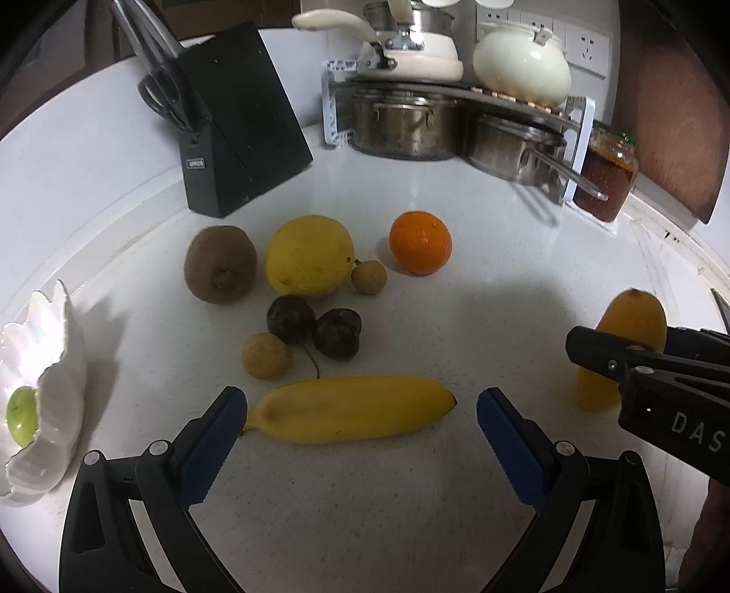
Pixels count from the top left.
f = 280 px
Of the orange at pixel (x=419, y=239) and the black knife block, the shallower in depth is the orange.
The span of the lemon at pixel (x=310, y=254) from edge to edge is 5.3 cm.
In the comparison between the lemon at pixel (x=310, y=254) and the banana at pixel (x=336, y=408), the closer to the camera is the banana.
